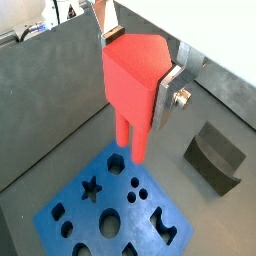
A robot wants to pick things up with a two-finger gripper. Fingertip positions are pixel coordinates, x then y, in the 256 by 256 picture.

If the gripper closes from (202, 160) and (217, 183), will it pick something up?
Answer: No

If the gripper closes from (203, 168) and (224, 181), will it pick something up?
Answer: No

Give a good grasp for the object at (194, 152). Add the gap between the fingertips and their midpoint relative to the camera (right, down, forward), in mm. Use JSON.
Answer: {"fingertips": [[180, 148], [210, 153]], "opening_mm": 77, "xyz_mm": [180, 43, 400]}

